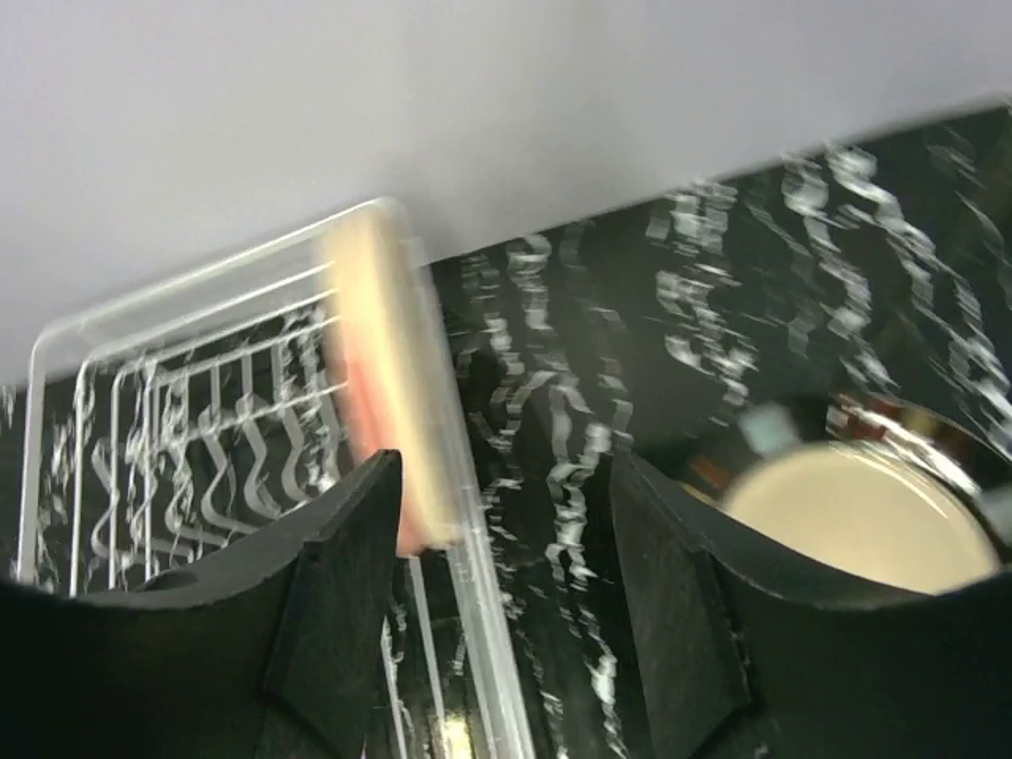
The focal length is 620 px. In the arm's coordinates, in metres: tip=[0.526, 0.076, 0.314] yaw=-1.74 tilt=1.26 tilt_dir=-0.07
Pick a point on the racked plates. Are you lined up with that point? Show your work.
Racked plates: pixel (380, 345)
Going straight down, the gripper lands at: (632, 570)
Gap right in the image ≈ -0.084 m
Gap up in the image ≈ 0.082 m
Image right, in the arm's axes = (cos(yaw), sin(yaw)) = (cos(-1.74), sin(-1.74)) = (-0.168, -0.986)
Image up, in the arm's axes = (-sin(yaw), cos(yaw)) = (0.986, -0.168)
Move = gap right * image right + gap up * image up = -0.084 * (-0.168, -0.986) + 0.082 * (0.986, -0.168) = (0.095, 0.069) m
New position = tip + move = (0.526, 0.076) + (0.095, 0.069) = (0.621, 0.145) m
Length of the move = sqrt(0.095^2 + 0.069^2) = 0.117 m
Lined up (within 0.02 m)? 0.117 >= 0.02, so no
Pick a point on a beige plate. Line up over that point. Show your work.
Beige plate: pixel (862, 513)
Going straight down, the gripper lands at: (632, 570)
Gap right in the image ≈ 0.143 m
Gap up in the image ≈ 0.029 m
Image right, in the arm's axes = (cos(yaw), sin(yaw)) = (cos(-1.74), sin(-1.74)) = (-0.168, -0.986)
Image up, in the arm's axes = (-sin(yaw), cos(yaw)) = (0.986, -0.168)
Move = gap right * image right + gap up * image up = 0.143 * (-0.168, -0.986) + 0.029 * (0.986, -0.168) = (0.005, -0.146) m
New position = tip + move = (0.526, 0.076) + (0.005, -0.146) = (0.531, -0.070) m
Length of the move = sqrt(0.005^2 + (-0.146)^2) = 0.146 m
Already lined up (within 0.02 m)? 0.146 >= 0.02, so no
